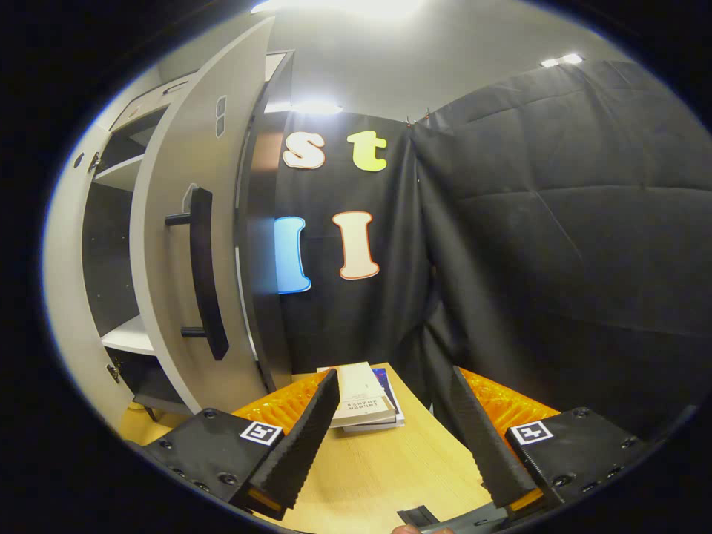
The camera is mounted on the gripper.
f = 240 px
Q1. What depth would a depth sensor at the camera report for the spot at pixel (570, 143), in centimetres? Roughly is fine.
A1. About 34 cm

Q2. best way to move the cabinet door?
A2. Grip the dark bar handle and swing the door gently along its hinge arc.

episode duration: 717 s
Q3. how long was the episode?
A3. 717 s

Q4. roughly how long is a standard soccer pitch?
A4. A standard soccer pitch is about 105 metres long.

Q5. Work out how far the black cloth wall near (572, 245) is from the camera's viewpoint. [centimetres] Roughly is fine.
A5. About 40 cm

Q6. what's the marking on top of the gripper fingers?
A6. black and white square fiducial-style tags

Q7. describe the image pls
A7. A fisheye view from a gripper facing a wooden surface with books on it, an open cabinet door on the left, and black cloth behind with colourful letter cutouts.

